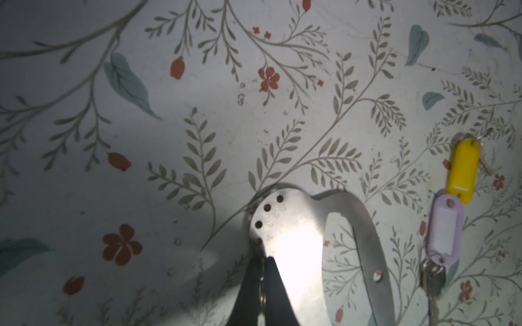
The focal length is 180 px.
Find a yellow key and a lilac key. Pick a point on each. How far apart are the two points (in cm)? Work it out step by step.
Yellow key: pixel (466, 157), depth ≈ 13.7 cm
Lilac key: pixel (446, 219), depth ≈ 13.4 cm
Difference in the image plane ≈ 4.6 cm
Depth difference = 13.7 − 13.4 = 0.3 cm
Straight-line distance = √(difference in the image plane² + depth difference²) = √(4.6² + 0.3²) = 4.6 cm
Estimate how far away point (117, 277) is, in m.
0.085
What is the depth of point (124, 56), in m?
0.086
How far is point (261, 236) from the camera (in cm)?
10.2
